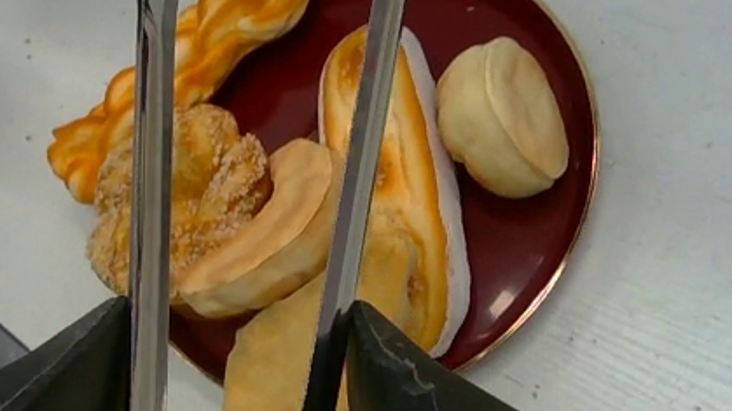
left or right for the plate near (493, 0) From what I can see, right.
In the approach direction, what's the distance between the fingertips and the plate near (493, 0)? About 29.9 centimetres.
